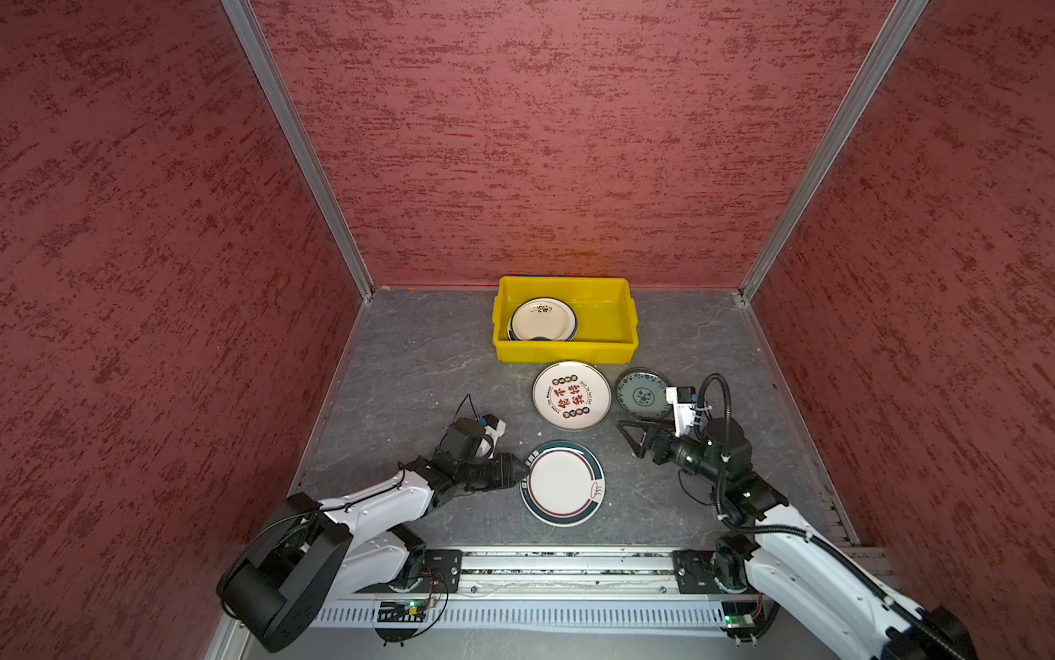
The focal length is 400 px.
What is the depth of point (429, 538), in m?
0.79
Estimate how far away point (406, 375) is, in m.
1.04
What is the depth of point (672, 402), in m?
0.74
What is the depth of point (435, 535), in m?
0.80
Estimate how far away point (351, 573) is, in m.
0.53
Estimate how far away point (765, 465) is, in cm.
90.2
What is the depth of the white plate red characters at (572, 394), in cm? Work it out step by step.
Real size ≈ 19.5 cm
Edge pixels: (546, 421), (598, 368)
Apparent size = √((598 − 546)² + (421 − 368)²) = 74 px
Distance = focal length × real size / apparent size = 400 × 19.5 / 74 = 105.4 cm
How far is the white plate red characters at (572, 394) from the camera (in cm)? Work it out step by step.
Real size ≈ 19.0 cm
Edge pixels: (546, 368), (599, 421)
Apparent size = √((599 − 546)² + (421 − 368)²) = 75 px
Distance = focal length × real size / apparent size = 400 × 19.0 / 75 = 101.3 cm
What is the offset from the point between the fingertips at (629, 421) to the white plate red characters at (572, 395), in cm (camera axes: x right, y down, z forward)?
-10.0, -1.9, 19.6
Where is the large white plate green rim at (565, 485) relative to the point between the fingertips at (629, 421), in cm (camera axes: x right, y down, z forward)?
-12.8, 14.8, 4.8
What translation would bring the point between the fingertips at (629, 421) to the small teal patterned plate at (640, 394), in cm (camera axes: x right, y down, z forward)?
7.3, -2.2, 20.2
